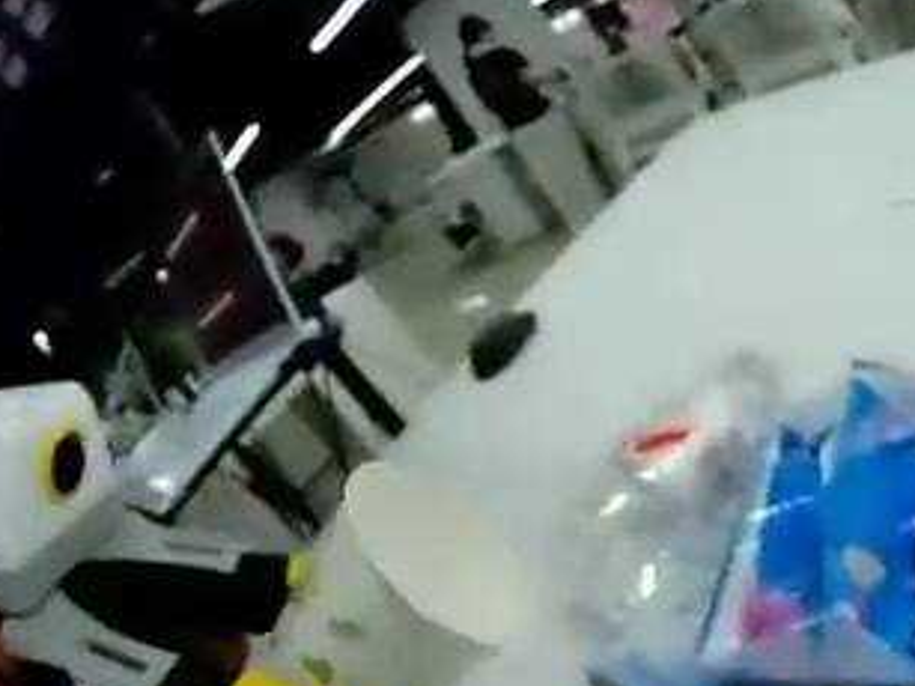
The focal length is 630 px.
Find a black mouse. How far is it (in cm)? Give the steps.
Location: (499, 341)
Opposite edges: (472, 369), (529, 313)
Apparent size = √((529 - 472)² + (369 - 313)²) = 80 px
Physical size ≈ 8.6 cm
Distance = focal length × physical size / apparent size = 630 × 8.6 / 80 = 67.7 cm
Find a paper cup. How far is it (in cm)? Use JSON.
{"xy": [421, 589], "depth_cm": 16.1}
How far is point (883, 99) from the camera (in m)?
0.658
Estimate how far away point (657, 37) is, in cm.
244.3
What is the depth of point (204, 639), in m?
0.220
